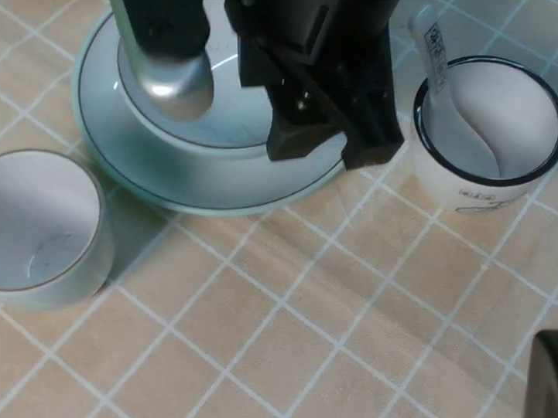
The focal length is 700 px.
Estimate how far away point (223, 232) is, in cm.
40.2
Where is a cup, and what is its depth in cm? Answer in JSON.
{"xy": [22, 229], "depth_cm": 37.2}
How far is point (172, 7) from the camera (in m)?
0.23
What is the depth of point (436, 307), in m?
0.39
